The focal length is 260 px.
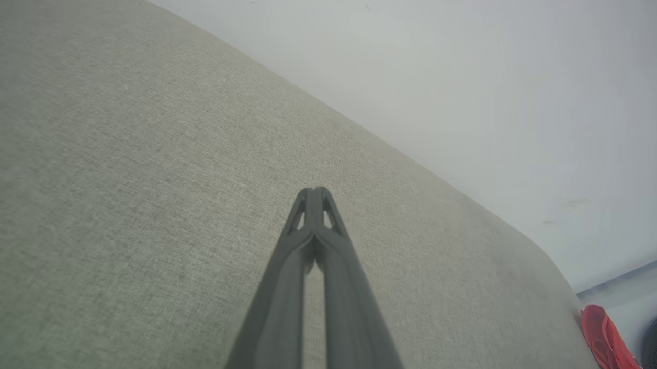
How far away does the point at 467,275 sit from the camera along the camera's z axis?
0.32 meters

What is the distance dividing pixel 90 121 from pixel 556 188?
1.00 m

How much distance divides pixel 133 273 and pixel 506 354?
360 millimetres

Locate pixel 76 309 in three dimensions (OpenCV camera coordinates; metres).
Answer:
(-0.130, 0.064, 0.126)

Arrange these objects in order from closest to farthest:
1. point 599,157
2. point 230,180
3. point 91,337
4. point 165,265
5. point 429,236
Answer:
1. point 91,337
2. point 165,265
3. point 230,180
4. point 429,236
5. point 599,157

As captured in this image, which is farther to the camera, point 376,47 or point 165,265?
point 376,47

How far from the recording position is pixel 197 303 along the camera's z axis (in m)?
0.16

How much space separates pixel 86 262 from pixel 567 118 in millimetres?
876

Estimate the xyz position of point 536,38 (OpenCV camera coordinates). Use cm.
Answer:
(43.3, -30.3, 50.5)

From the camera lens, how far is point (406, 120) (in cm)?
65.2

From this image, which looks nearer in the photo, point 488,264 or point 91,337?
point 91,337

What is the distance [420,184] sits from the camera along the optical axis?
1.385 feet

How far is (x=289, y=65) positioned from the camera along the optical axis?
0.60 meters

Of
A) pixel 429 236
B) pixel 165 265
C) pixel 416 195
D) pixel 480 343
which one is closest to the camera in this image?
pixel 165 265

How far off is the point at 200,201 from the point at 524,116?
733mm

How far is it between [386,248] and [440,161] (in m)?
0.53

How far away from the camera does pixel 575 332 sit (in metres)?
0.41

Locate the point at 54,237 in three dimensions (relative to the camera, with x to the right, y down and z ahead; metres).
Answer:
(-0.153, 0.030, 0.136)

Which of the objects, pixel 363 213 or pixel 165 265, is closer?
pixel 165 265

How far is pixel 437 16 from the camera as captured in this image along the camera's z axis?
0.51m

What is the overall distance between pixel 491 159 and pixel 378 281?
62.7 cm

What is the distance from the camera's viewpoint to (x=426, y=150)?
698 millimetres

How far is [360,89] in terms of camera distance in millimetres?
616
